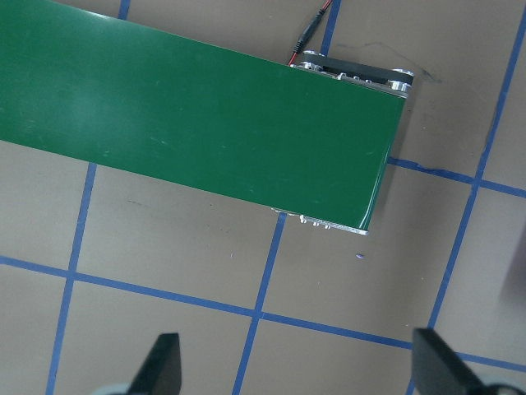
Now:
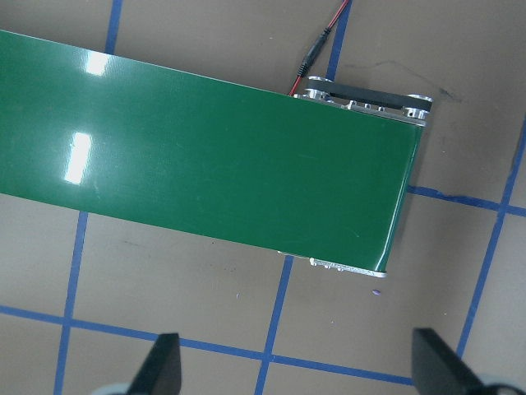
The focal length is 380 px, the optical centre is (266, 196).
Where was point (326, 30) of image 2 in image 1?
[321, 11]
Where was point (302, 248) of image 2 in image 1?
[293, 205]
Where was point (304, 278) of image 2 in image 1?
[294, 240]
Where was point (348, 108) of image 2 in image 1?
[338, 78]
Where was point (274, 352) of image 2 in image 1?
[263, 309]
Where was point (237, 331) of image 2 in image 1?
[231, 288]
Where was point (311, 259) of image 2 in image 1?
[301, 216]
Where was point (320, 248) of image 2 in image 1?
[310, 205]
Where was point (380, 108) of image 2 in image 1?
[368, 80]
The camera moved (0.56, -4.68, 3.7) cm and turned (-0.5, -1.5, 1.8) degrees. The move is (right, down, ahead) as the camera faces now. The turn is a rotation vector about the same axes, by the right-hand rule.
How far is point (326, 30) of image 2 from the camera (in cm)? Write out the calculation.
Same point in image 1: (321, 11)
Lens distortion: small
Corrected for the turn = (321, 11) rotated by (0.5, 1.5, -1.8) degrees = (326, 4)
Shift in y = 4 − 30 = -26 px
Pixels from centre = 4 − 196 = -192 px
Depth = (focal length × move down − pixels from centre × move ahead) / shift = (380 × (-4.68) − (-192) × 3.7) / (-26) = (-1778.4 − (-710.4)) / (-26) = -1068 / (-26) = 41.1 cm
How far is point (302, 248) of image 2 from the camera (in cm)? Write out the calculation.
Same point in image 1: (293, 205)
Lens distortion: small
Corrected for the turn = (293, 205) rotated by (0.5, 1.5, -1.8) degrees = (303, 201)
Shift in y = 201 − 248 = -47 px
Pixels from centre = 201 − 196 = 5 px
Depth = (focal length × move down − pixels from centre × move ahead) / shift = (380 × (-4.68) − 5 × 3.7) / (-47) = (-1778.4 − 18.5) / (-47) = -1796.9 / (-47) = 38.2 cm
